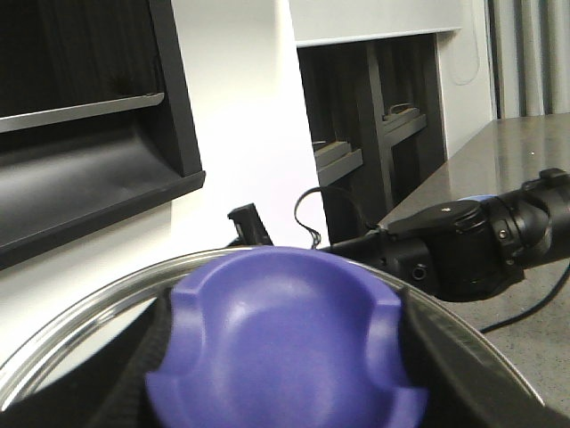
(1) Estimate how far the spot at pixel x=438, y=237 lies from the spot at pixel x=409, y=324 in the physical scene.
A. 0.376 meters
B. 0.577 meters
C. 0.245 meters
D. 0.159 meters
Solution: C
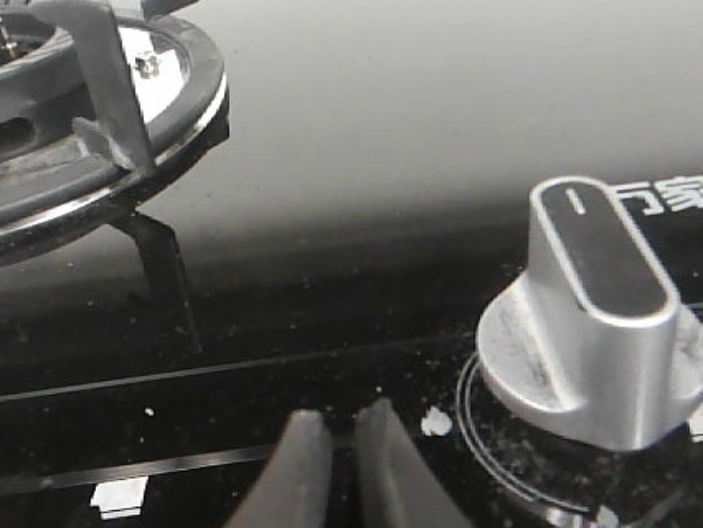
(2) Estimate how far the silver knob at x=598, y=324 lies from the spot at pixel x=631, y=241 in the physical scene.
A. 0.009 meters
B. 0.020 meters
C. 0.096 meters
D. 0.044 meters
Solution: B
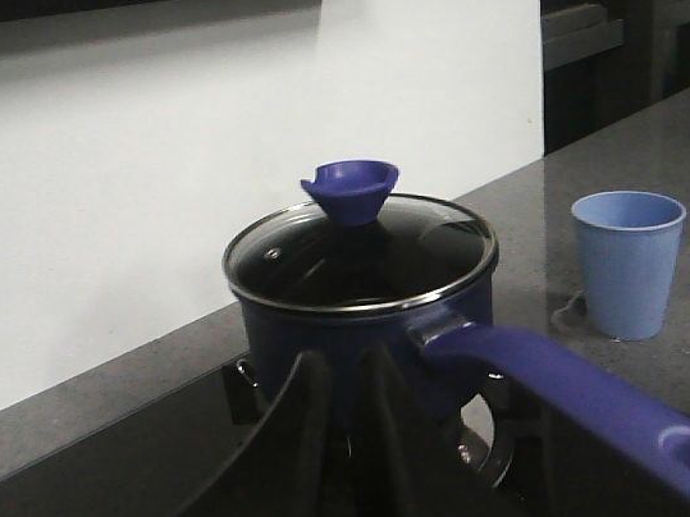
(3) Estimate how far the light blue cup at x=625, y=264 lies from the spot at pixel x=304, y=213 in the physical scene.
A. 0.116 meters
B. 0.254 meters
C. 0.376 meters
D. 0.171 meters
Solution: B
